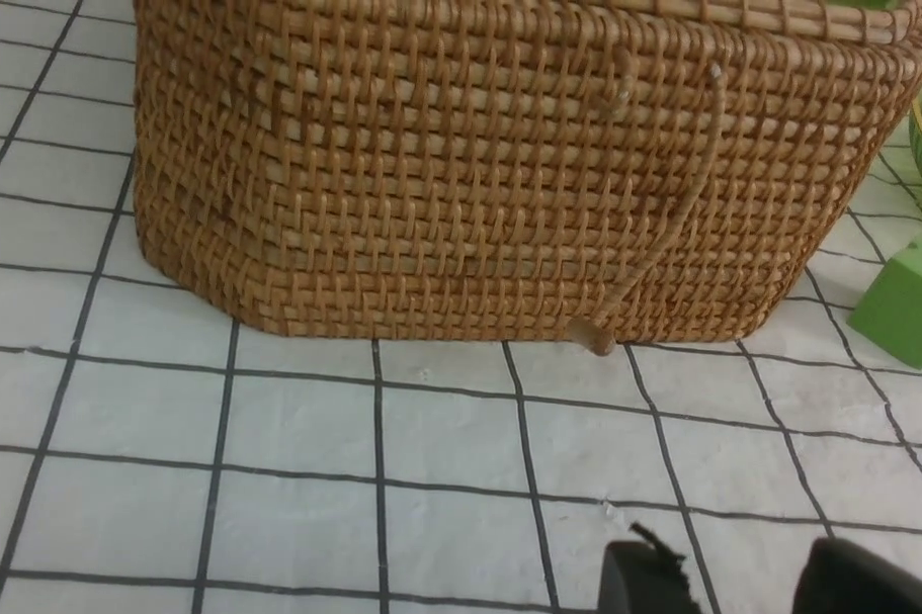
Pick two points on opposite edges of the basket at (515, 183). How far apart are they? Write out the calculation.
Physical size ≈ 24.9 cm
Edge pixels: (135, 177), (864, 177)
Size in the image = 864 − 135 = 729 px
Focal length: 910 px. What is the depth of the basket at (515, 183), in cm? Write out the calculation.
Depth = focal length × physical size / size in the image = 910 × 24.9 / 729 = 31.1 cm
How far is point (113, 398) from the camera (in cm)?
29.0
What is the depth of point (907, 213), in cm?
47.2
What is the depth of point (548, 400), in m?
0.323
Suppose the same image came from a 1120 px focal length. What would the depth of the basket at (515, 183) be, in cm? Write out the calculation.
Depth = focal length × physical size / size in the image = 1120 × 24.9 / 729 = 38.3 cm
